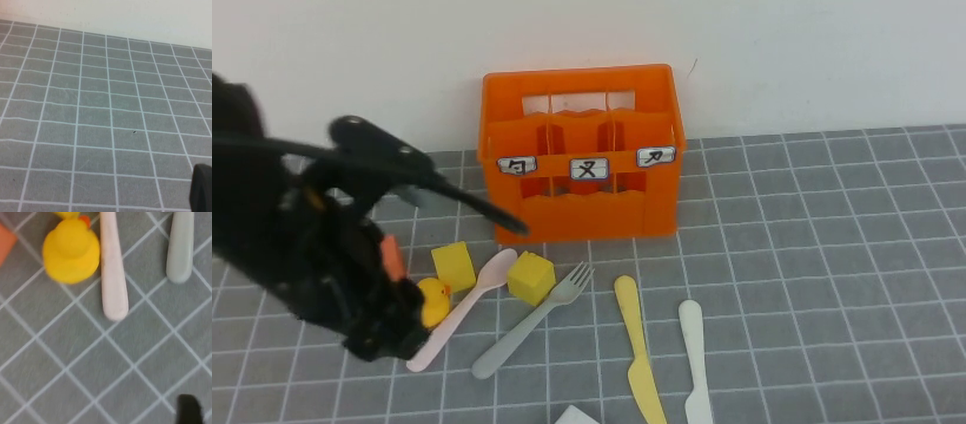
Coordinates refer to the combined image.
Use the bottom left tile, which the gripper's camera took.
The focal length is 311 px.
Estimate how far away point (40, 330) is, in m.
0.303
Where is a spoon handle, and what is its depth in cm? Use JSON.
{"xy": [113, 269], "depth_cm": 28.5}
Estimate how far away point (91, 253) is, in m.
0.270
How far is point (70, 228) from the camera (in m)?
0.262
